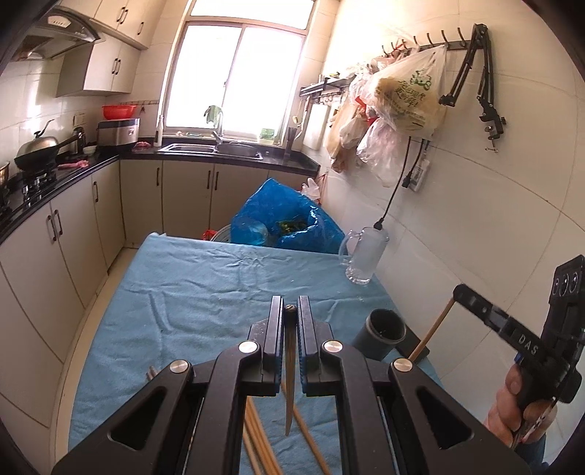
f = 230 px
* **the surface at (294, 294) depth from viewpoint:** 53 centimeters
* **the surface at (263, 346) z-depth:** 8 centimeters
* **the surface at (260, 61) depth:** 149 centimeters
* **the surface at (423, 312) depth value:** 58 centimeters
* **depth at the surface at (157, 125):** 149 centimeters
